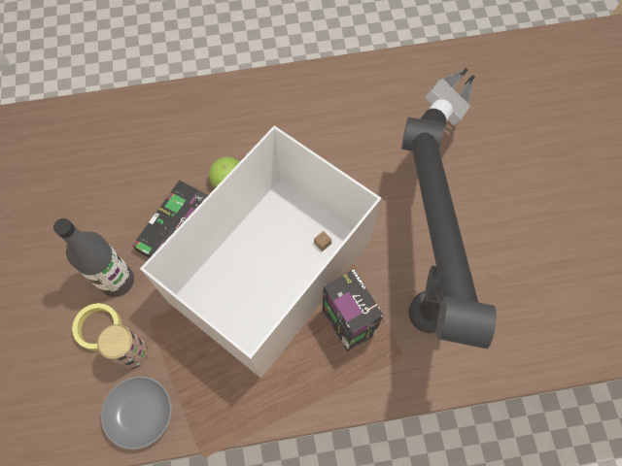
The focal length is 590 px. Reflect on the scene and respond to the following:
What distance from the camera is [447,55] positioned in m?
1.496

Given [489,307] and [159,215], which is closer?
[489,307]

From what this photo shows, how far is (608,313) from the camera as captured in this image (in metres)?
1.240

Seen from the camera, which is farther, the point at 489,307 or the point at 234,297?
the point at 234,297

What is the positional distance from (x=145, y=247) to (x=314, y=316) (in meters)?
0.394

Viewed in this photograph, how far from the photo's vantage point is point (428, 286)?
106.1 centimetres

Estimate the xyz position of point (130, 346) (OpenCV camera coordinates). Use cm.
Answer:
(-33.9, 21.3, 109.6)

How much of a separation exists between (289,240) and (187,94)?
47.1cm

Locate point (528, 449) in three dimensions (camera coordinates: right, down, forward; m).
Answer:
(0.685, 0.683, 1.858)

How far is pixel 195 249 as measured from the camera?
1192mm

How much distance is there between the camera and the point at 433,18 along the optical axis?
8.266 feet

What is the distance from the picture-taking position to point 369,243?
1301 millimetres

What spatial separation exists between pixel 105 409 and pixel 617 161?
4.114ft

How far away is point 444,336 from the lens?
0.832m

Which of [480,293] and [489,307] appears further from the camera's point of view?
[480,293]

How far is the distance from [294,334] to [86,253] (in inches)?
17.25

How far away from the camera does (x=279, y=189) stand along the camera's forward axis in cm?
134.8

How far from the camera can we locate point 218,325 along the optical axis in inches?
48.29

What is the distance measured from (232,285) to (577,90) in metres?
0.969

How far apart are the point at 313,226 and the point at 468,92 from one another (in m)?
0.454

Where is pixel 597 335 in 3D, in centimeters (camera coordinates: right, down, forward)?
(59.3, 21.3, 122.2)
